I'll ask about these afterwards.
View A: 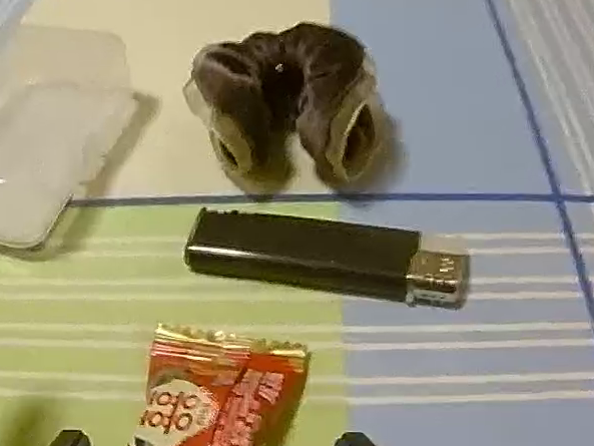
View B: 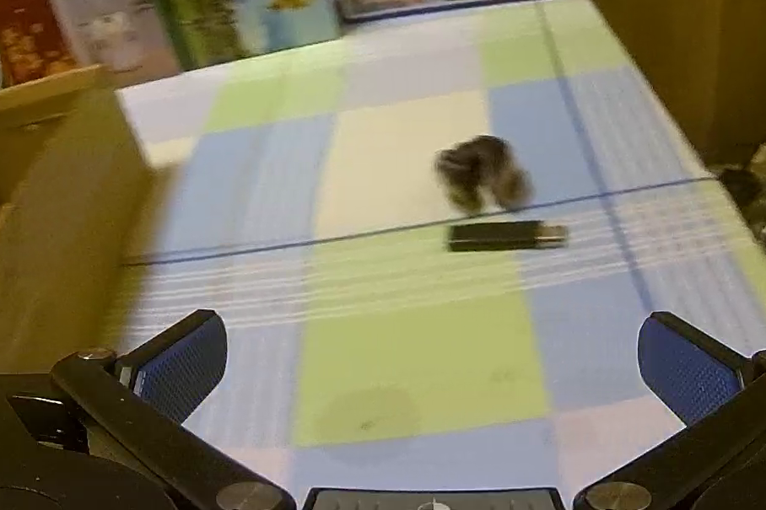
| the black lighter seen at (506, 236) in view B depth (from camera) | 17.4 inches. |
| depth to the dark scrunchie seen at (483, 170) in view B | 18.5 inches. |
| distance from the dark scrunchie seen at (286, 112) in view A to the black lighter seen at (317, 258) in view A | 2.0 inches. |
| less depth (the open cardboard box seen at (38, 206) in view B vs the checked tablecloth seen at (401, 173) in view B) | The open cardboard box. |
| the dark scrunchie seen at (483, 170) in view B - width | 2.3 inches. |
